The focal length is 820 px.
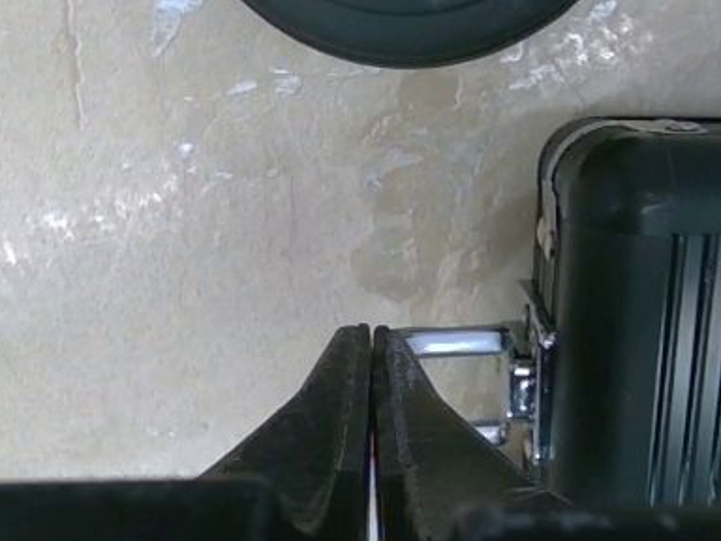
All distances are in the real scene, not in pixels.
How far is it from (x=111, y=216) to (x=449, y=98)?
0.089 metres

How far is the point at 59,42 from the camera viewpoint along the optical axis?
19.6 centimetres

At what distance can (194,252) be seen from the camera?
0.678ft

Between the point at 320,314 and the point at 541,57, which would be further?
the point at 320,314

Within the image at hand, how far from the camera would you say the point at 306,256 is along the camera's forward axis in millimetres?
204

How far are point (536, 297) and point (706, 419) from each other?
0.046m

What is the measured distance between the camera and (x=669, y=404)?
138mm

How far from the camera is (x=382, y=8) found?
0.173 metres

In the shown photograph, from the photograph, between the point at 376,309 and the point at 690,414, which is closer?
the point at 690,414

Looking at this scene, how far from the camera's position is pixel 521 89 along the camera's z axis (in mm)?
189

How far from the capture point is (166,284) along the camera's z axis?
0.688ft

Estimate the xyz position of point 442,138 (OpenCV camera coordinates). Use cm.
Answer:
(2.0, -3.2, 19.4)

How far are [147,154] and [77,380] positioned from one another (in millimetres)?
64

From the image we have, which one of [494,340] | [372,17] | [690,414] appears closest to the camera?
[690,414]

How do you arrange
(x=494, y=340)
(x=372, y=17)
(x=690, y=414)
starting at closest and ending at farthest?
(x=690, y=414), (x=372, y=17), (x=494, y=340)

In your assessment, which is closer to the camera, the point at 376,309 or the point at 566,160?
the point at 566,160

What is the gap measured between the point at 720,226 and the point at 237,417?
0.441 feet

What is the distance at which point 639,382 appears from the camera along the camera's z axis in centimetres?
13.6

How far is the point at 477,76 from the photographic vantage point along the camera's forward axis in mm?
189

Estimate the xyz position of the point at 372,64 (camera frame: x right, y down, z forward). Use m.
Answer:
(0.003, -0.047, 0.185)

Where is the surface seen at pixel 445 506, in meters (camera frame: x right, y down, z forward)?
(0.008, 0.021, 0.072)

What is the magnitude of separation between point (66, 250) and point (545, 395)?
0.127 m
